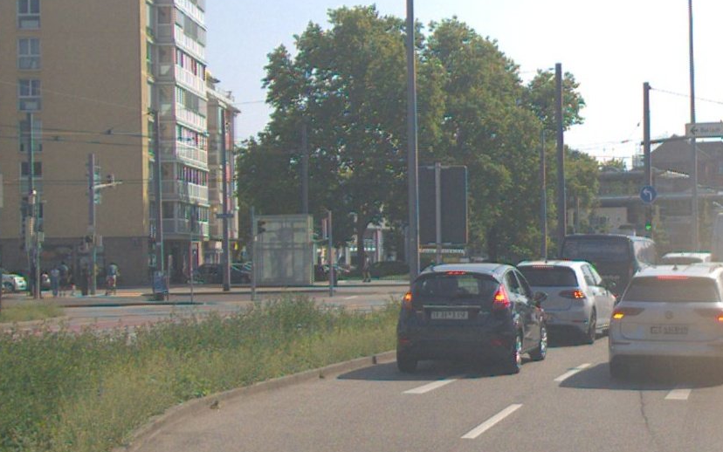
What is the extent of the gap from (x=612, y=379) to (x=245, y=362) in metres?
4.95

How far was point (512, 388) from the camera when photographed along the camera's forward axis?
16.7 metres

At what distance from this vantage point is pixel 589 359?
21453mm

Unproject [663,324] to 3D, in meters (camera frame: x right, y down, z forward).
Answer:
(3.73, 1.16, 17.20)

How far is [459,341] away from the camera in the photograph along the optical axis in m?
18.7

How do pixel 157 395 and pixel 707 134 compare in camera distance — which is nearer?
pixel 157 395

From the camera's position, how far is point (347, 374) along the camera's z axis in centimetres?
1874

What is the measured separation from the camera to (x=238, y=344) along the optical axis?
17366 mm

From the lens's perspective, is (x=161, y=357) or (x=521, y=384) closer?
(x=161, y=357)

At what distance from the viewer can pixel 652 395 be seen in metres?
15.7

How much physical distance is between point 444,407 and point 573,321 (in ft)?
33.5

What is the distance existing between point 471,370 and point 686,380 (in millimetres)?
3147

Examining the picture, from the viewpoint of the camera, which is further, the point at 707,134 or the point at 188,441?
the point at 707,134

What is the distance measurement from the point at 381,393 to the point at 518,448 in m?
4.91

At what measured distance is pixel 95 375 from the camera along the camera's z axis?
12.8 m

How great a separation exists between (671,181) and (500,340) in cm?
3114

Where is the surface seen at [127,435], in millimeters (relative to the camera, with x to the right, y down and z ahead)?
(-1741, 1505, 10932)

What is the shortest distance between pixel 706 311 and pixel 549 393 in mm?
2661

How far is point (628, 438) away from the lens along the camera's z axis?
1185cm

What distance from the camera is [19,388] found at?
11.3 m

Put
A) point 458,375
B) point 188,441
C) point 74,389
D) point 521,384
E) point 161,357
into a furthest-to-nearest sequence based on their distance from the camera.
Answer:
point 458,375, point 521,384, point 161,357, point 188,441, point 74,389

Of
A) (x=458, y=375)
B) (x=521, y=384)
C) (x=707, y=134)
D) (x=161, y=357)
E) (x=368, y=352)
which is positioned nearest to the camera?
(x=161, y=357)

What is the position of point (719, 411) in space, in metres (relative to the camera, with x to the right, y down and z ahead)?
(3.67, 1.82, 14.14)
